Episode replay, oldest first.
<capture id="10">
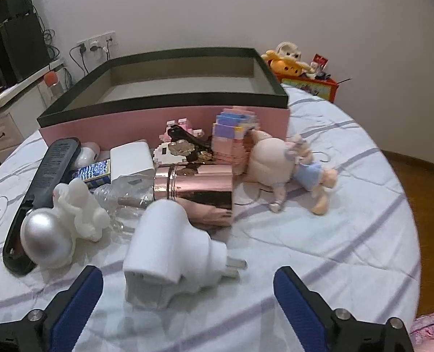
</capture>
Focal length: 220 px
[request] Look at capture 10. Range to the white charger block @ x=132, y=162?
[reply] approx. 18.8 cm
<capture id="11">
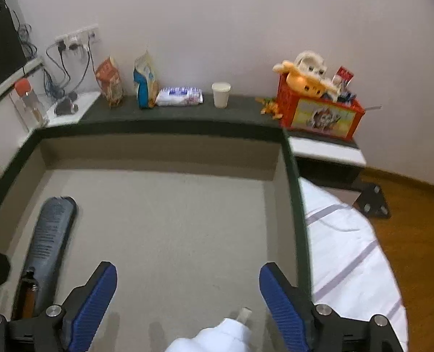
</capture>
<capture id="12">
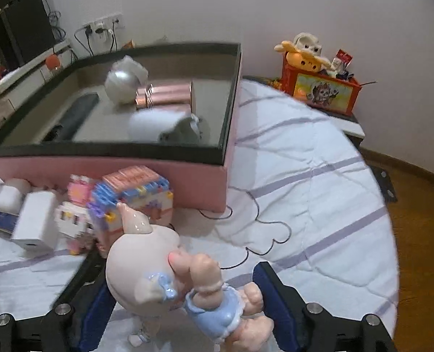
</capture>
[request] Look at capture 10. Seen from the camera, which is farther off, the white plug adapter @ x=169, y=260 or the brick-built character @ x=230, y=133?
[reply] the brick-built character
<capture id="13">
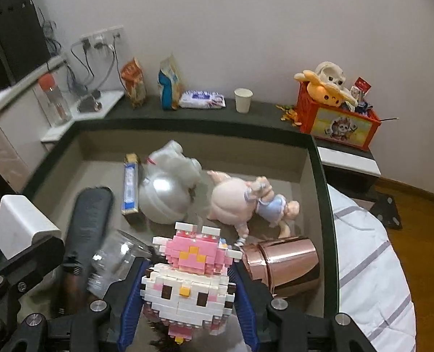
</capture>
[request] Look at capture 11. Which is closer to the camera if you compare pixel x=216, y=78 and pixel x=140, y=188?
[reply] pixel x=140, y=188
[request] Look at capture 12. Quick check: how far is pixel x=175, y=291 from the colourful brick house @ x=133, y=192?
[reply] approx. 6.0 cm
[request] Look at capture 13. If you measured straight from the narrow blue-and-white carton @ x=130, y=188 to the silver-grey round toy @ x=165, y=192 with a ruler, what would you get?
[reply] approx. 5.0 cm
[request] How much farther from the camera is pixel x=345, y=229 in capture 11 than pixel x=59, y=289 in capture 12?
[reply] 7.8 cm
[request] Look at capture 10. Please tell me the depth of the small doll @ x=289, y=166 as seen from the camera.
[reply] approx. 16.9 cm
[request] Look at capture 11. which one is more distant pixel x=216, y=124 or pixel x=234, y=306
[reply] pixel x=216, y=124
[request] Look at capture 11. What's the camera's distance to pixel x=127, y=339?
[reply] approx. 12.0 cm
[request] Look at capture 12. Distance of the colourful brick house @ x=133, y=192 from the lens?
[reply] approx. 11.1 cm
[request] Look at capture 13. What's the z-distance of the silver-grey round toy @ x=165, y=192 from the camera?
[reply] approx. 17.8 cm
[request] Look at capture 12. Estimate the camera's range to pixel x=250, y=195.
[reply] approx. 17.0 cm
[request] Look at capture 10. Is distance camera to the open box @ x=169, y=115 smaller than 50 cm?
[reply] yes
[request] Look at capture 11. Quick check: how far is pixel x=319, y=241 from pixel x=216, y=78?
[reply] approx. 90.9 cm
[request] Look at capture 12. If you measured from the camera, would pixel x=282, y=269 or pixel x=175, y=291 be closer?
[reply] pixel x=175, y=291
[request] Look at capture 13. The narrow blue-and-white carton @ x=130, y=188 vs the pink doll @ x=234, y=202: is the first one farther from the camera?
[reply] yes
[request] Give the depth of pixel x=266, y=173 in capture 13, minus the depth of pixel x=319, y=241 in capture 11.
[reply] 6.3 cm
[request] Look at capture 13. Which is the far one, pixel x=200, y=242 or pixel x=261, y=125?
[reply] pixel x=261, y=125
